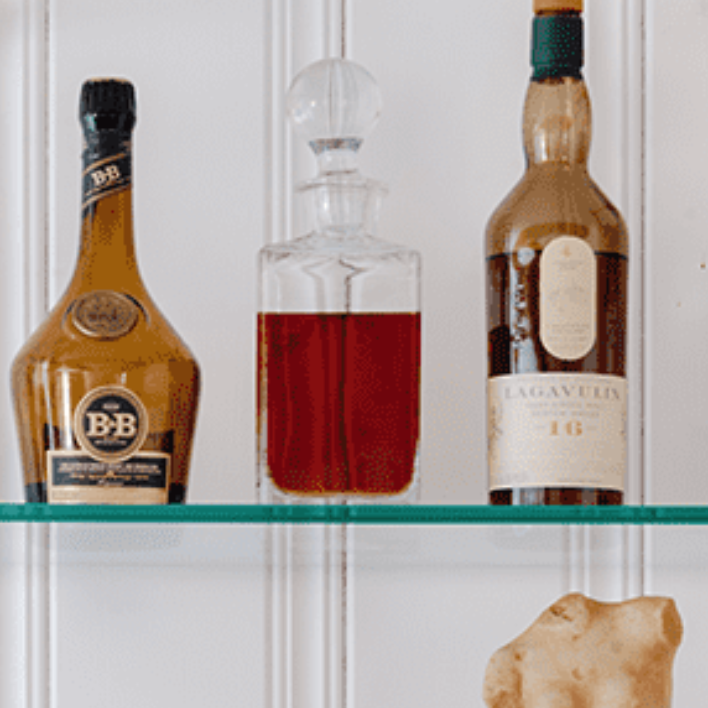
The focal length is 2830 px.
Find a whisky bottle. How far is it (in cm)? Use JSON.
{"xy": [555, 293], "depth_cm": 161.3}
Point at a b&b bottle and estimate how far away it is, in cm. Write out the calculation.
Position in the image: (105, 352)
Endpoints: (105, 501), (110, 80)
Apparent size = sqrt((110 - 105)^2 + (501 - 80)^2) = 421 px
Actual size: about 24.3 cm
Distance = focal length * actual size / apparent size = 2830 * 24.3 / 421 = 163.3 cm
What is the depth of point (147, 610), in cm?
175.6
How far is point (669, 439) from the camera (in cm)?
175.3
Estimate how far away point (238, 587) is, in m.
1.76
